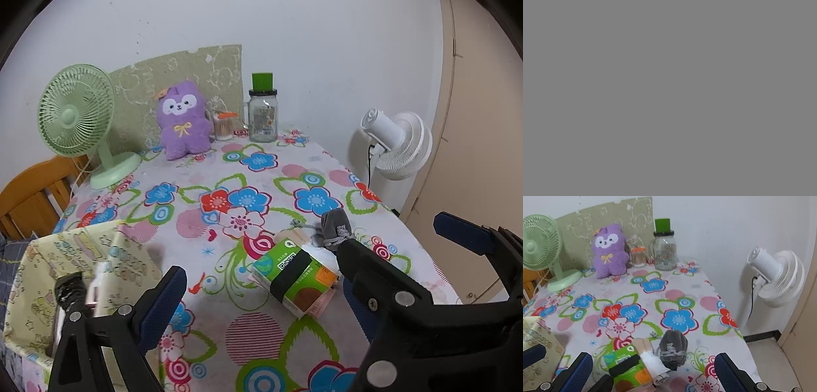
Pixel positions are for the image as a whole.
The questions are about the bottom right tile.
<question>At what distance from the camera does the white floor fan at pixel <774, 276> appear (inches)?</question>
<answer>The white floor fan at pixel <774, 276> sits about 18.7 in away.</answer>
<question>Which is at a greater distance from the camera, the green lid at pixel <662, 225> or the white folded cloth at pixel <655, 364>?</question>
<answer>The green lid is deeper.</answer>
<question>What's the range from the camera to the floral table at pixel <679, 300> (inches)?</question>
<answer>Looks like 15.0 in.</answer>
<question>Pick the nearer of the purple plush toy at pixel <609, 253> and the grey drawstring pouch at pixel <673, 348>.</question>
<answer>The closer one is the grey drawstring pouch.</answer>
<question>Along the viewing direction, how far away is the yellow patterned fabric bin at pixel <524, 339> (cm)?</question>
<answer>Maybe 17.4 cm.</answer>
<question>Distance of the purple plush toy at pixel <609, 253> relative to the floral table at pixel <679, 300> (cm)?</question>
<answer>I'd say 31.6 cm.</answer>
